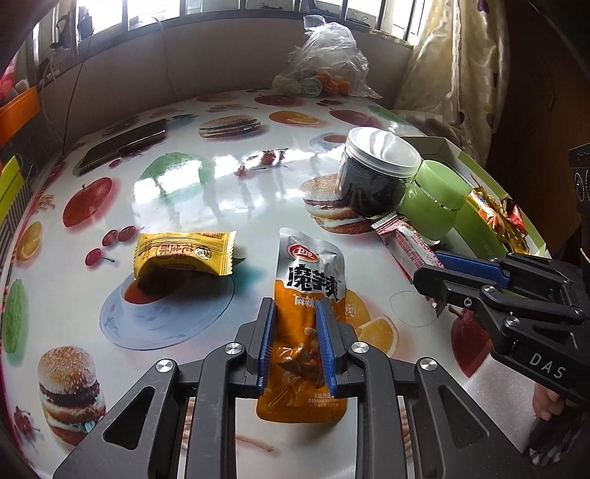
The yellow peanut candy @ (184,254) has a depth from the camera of 136 mm.
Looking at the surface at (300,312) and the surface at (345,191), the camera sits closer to the surface at (300,312).
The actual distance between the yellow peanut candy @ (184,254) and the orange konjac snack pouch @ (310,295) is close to 84 mm.
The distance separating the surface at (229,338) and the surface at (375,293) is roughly 104 mm.
